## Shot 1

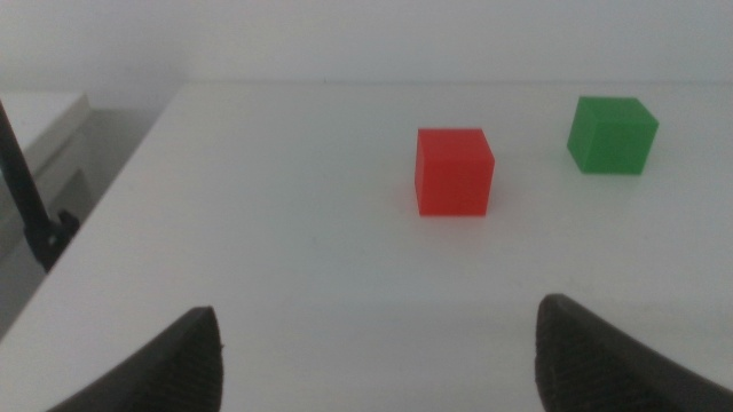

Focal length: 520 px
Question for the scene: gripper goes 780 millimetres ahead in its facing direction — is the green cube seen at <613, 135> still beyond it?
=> no
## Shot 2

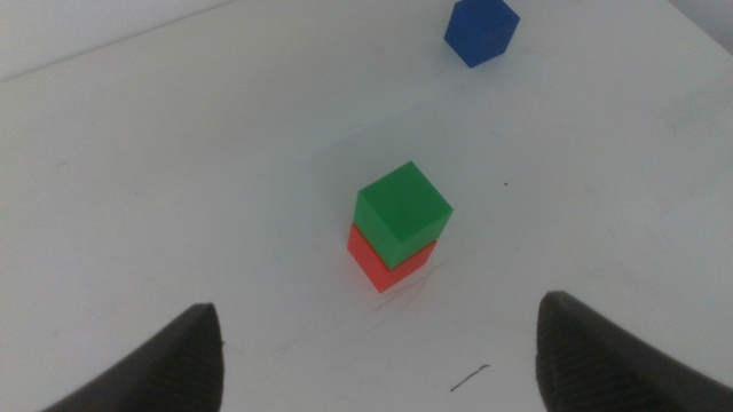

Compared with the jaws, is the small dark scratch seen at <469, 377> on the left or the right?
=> right
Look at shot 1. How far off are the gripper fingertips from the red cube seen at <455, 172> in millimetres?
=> 268
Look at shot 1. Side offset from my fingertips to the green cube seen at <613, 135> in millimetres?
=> right by 199
